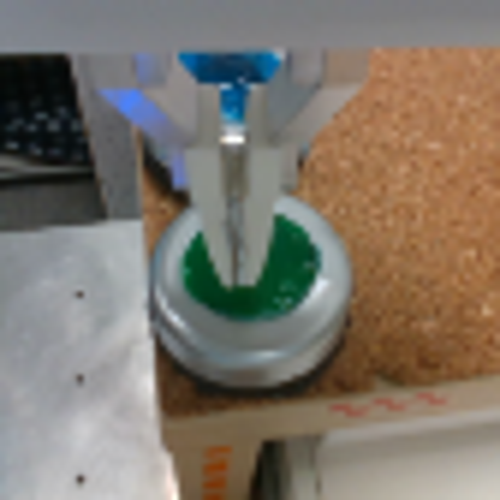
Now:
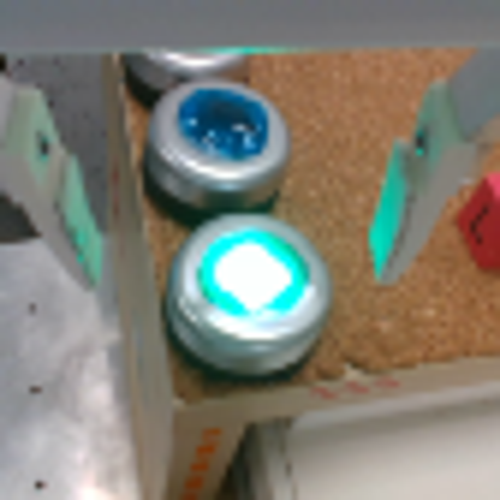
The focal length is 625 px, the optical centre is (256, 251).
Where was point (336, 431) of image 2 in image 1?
[378, 446]
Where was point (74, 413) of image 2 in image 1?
[118, 405]
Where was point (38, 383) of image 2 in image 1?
[83, 371]
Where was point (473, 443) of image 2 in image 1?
out of view
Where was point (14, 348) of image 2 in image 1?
[60, 336]
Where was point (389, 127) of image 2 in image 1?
[443, 84]
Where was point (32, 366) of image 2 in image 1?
[77, 354]
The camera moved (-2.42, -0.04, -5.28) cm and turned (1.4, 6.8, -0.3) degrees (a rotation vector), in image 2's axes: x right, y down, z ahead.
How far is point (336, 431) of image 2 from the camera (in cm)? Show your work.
Same point in image 1: (378, 446)
Lens distortion: small
Without the rotation = (378, 446) rotated by (-1.4, -6.8, 0.3) degrees = (302, 460)
Disparity in x = 302 − 336 = -34 px
Pixels from centre = 302 − 256 = 46 px
Depth = (focal length × move right − pixels from centre × move ahead) / disparity = (625 × (-2.42) − 46 × (-5.28)) / (-34) = (-1512.5 − (-242.88)) / (-34) = -1269.62 / (-34) = 37.3 cm
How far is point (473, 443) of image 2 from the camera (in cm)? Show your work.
Same point in image 1: out of view, so can't triangulate
Depth by eye ≈ 39.0 cm
